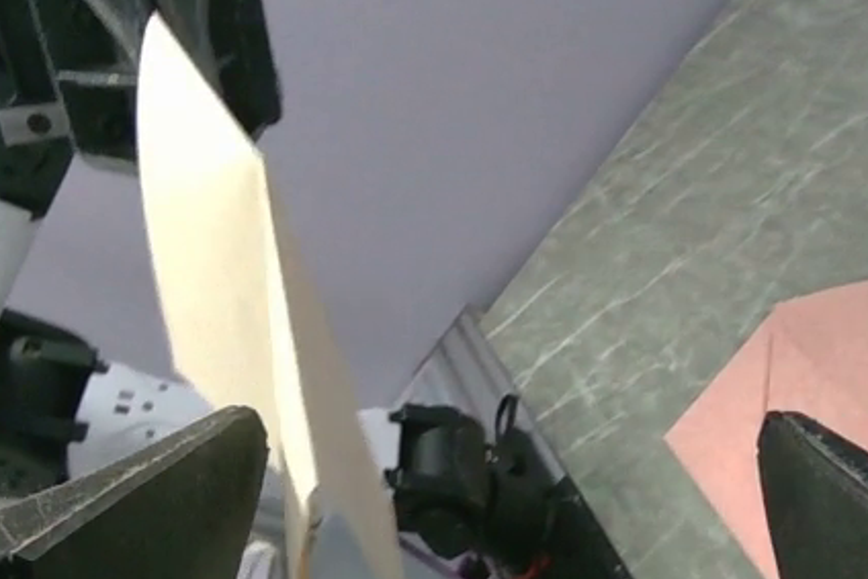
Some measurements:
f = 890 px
The envelope at 834,361 is on the left or the right of the end effector? Tell me briefly.
=> With the gripper as reference, the envelope at 834,361 sits to the right.
If the end effector travels 5.1 inches straight along where it's pointed, does it stop short of the envelope at 834,361?
=> Yes
